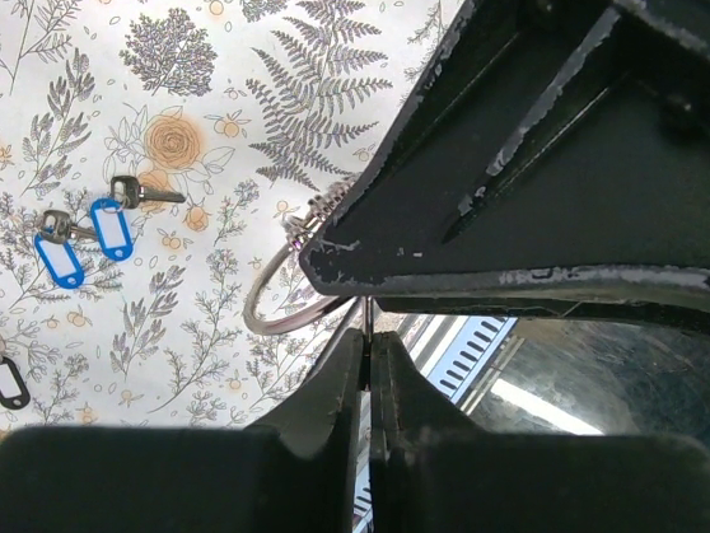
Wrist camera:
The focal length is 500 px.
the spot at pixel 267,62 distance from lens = 14.1 inches
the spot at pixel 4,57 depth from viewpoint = 13.5 inches
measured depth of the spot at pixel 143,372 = 16.3 inches
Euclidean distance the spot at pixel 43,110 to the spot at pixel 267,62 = 6.3 inches
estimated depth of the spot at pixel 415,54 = 14.4 inches
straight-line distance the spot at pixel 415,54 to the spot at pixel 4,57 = 11.1 inches
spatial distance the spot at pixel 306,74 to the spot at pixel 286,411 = 12.8 inches
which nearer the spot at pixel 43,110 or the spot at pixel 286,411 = The spot at pixel 286,411
